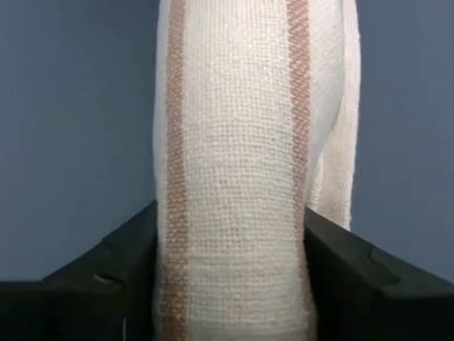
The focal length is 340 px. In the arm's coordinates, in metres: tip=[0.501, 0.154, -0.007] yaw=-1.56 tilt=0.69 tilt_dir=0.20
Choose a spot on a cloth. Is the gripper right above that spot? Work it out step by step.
Cloth: pixel (254, 113)
Spot straight below the gripper: (227, 210)
Gap right in the image ≈ 0.009 m
Gap up in the image ≈ 0.018 m
Image right, in the arm's axes = (cos(yaw), sin(yaw)) = (cos(-1.56), sin(-1.56)) = (0.011, -1.000)
Image up, in the arm's axes = (-sin(yaw), cos(yaw)) = (1.000, 0.011)
Move = gap right × image right + gap up × image up = 0.009 × (0.011, -1.000) + 0.018 × (1.000, 0.011) = (0.018, -0.009) m
Goal = tip + move = (0.501, 0.154) + (0.018, -0.009) = (0.519, 0.145) m
Distance to move = √(0.018² + (-0.009)²) = 0.02012 m
Lined up (within 0.02 m)? 0.02012 ≥ 0.02, so no
